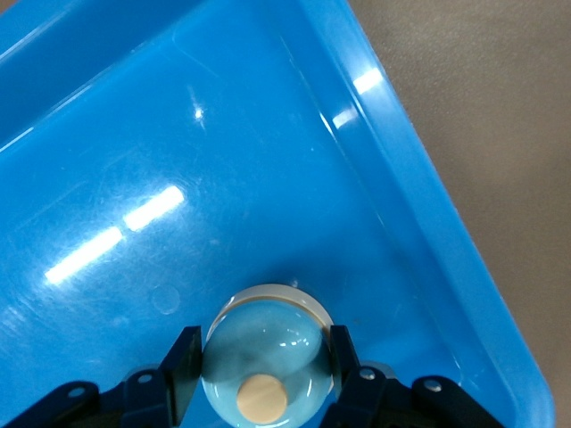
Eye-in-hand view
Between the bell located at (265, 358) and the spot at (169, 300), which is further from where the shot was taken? The spot at (169, 300)
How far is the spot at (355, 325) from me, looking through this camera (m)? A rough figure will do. ~0.17 m
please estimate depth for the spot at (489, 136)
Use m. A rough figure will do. ~0.15 m
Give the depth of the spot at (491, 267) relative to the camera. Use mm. ~158 mm
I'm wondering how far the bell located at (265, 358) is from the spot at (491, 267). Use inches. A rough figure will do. ~4 in
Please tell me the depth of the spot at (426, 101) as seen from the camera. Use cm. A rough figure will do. ~15 cm
